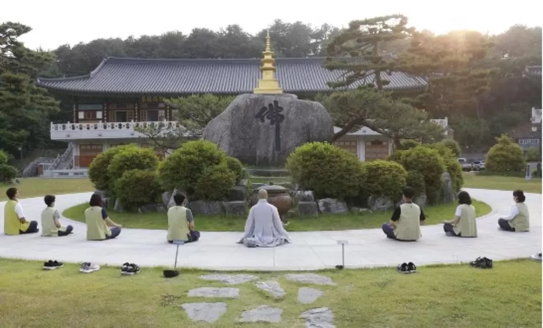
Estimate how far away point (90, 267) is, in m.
6.785
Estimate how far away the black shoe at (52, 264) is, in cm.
696.1
